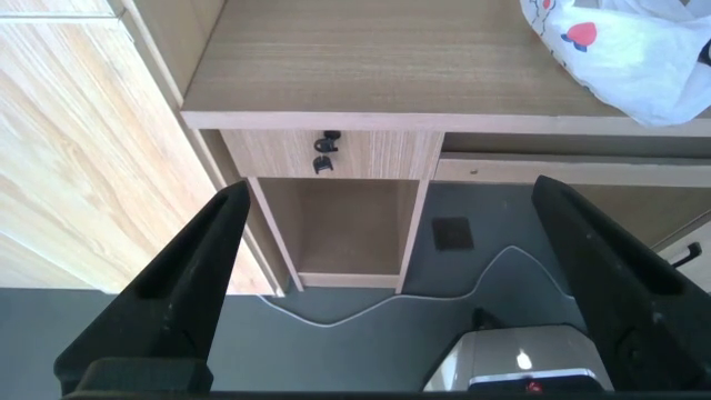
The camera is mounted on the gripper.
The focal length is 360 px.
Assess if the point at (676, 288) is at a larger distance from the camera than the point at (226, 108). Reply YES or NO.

NO

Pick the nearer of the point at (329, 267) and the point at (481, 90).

the point at (481, 90)

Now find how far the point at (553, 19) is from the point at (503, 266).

835 millimetres

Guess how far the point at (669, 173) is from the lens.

548 millimetres

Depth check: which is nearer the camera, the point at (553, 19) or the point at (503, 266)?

the point at (553, 19)

